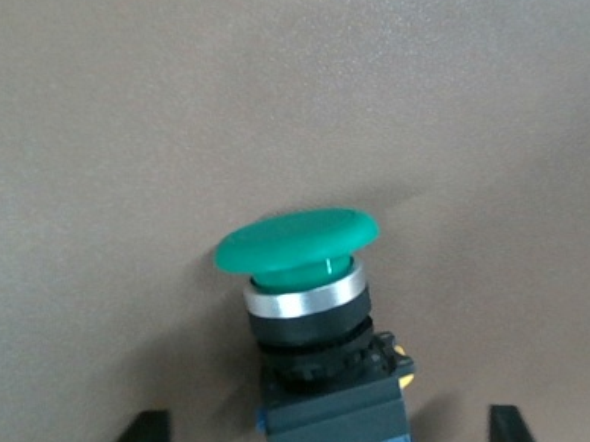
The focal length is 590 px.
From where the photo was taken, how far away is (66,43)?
0.149 meters

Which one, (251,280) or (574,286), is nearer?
(251,280)

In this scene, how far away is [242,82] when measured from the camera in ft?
0.501

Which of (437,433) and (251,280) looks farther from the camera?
(437,433)

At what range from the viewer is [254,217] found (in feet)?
0.516

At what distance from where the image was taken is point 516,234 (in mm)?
163

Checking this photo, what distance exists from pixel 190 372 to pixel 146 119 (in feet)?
0.219

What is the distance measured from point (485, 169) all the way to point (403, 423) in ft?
0.235

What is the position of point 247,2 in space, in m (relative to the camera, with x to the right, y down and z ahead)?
(-0.012, -0.056, 0.151)

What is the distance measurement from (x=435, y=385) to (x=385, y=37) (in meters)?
0.098

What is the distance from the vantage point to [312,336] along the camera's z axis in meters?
0.136

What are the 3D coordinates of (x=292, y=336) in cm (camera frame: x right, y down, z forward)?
(0.0, 2.6, 13.6)

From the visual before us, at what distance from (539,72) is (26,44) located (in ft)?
0.437

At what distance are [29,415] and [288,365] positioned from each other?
0.068 metres

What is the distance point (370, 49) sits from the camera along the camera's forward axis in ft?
0.507

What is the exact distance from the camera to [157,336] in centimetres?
15.8

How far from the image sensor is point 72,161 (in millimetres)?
152

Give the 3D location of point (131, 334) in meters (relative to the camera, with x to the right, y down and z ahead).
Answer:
(-0.041, 0.029, 0.157)

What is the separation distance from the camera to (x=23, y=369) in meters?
0.156

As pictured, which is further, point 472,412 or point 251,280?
point 472,412

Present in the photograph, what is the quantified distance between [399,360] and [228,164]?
0.066 meters
